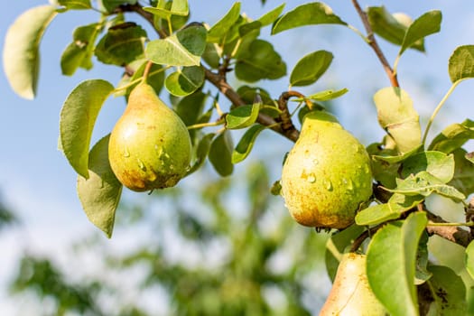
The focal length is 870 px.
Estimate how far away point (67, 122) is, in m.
0.626
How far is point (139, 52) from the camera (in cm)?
75.9
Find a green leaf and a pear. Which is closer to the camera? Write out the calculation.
Green leaf: pixel (100, 189), depth ~ 65.9 cm
Pear: pixel (325, 174), depth ~ 57.8 cm
Depths: 57.8 < 65.9
Closer to the camera: pear
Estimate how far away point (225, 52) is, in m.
0.766
